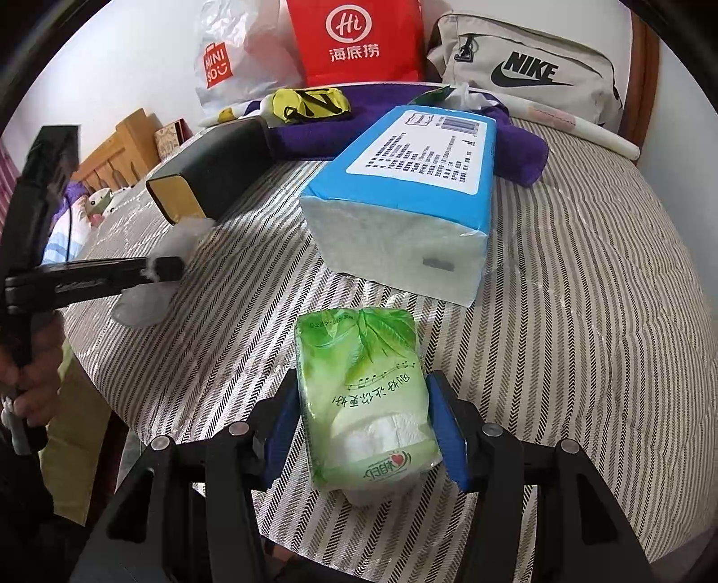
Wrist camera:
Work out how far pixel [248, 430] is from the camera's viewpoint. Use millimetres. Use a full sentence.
Relative to the camera, pixel [248, 430] sits at a depth of 74 millimetres.
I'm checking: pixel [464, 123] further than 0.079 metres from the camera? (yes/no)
Yes
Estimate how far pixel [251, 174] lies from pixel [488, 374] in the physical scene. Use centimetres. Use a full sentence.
Going straight from pixel [488, 374] to pixel [251, 174] covers 27.0 centimetres.
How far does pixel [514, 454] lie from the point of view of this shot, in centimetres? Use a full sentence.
In this image, the depth of pixel [514, 454] is roughly 6.2 centimetres.
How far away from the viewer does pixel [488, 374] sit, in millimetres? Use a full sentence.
The distance from the camera to pixel [488, 374] is 123 millimetres.
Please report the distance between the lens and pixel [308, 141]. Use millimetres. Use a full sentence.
Pixel [308, 141] lies at roughly 240 millimetres from the camera.
